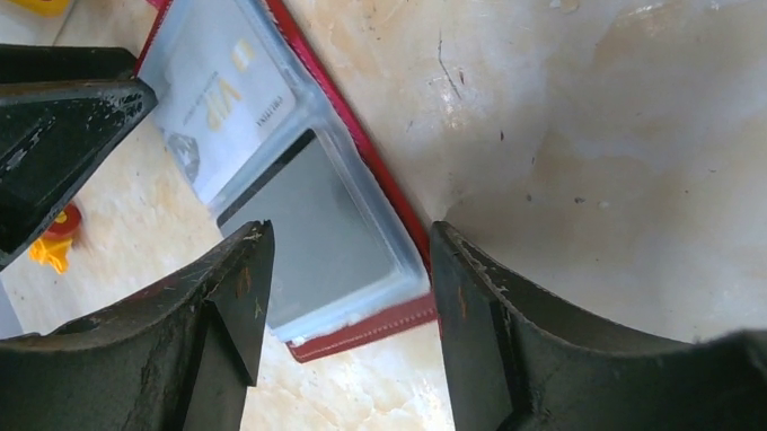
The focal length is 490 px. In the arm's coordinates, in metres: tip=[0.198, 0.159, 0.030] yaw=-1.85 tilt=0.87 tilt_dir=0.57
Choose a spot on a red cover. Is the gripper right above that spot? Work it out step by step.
Red cover: pixel (412, 313)
Spot straight below the gripper: (373, 217)
Offset right in the picture ≈ 0.012 m
Offset up in the picture ≈ -0.034 m
Picture right, in the arm's axes = (cos(yaw), sin(yaw)) = (cos(-1.85), sin(-1.85)) = (-0.276, -0.961)
Picture up, in the arm's axes = (-sin(yaw), cos(yaw)) = (0.961, -0.276)
Move = offset right * picture right + offset up * picture up = 0.012 * (-0.276, -0.961) + (-0.034) * (0.961, -0.276) = (-0.036, -0.002) m
New position = tip + move = (0.198, 0.159) + (-0.036, -0.002) = (0.162, 0.157) m
Length of the move = sqrt((-0.036)^2 + (-0.002)^2) = 0.036 m
Lined up (within 0.02 m)? 0.036 >= 0.02, so no
